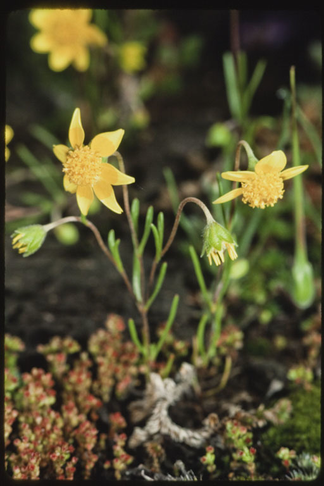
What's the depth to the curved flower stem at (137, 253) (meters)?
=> 0.127 m
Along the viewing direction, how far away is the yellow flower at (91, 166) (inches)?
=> 4.6 in
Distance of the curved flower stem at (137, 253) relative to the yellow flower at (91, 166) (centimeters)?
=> 2.0 cm
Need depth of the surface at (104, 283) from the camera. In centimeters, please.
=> 16.9 cm
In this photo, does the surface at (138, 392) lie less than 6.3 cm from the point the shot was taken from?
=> no
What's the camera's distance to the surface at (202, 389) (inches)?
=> 5.7 in
